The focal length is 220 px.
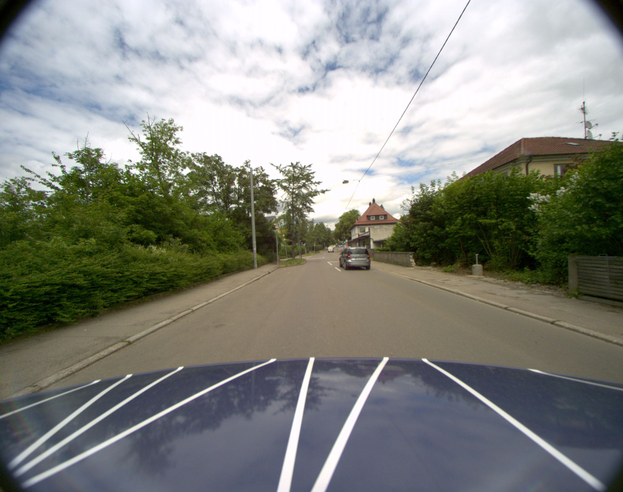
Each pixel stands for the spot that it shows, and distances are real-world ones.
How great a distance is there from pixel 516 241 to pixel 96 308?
15.5 metres

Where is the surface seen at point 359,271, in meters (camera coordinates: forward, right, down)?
(14.61, 3.13, 1.55)

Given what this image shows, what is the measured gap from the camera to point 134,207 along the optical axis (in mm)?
10755

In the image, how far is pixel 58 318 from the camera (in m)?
4.65

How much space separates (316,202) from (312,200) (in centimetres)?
257

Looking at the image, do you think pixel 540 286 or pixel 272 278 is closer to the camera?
pixel 540 286

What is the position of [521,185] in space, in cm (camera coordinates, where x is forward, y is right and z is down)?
(914, 874, -263)

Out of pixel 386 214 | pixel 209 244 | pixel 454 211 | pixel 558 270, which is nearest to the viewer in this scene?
pixel 558 270

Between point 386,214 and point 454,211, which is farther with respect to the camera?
point 386,214

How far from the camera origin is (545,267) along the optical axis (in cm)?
719

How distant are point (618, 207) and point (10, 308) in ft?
40.0

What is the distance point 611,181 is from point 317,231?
2395 inches

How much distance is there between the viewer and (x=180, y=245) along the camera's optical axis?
1147cm

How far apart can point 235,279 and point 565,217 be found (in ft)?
45.5

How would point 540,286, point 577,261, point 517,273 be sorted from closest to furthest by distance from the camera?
point 577,261
point 540,286
point 517,273

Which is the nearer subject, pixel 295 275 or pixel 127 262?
pixel 127 262

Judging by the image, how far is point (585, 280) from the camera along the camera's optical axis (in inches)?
205

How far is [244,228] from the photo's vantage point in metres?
24.2

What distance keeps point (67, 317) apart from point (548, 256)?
43.1 feet

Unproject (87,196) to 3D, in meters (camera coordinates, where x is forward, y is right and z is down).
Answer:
(10.41, -10.70, -2.47)

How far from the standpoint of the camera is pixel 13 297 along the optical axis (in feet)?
12.4

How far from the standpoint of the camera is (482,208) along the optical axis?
11.0 meters

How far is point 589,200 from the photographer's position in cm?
496
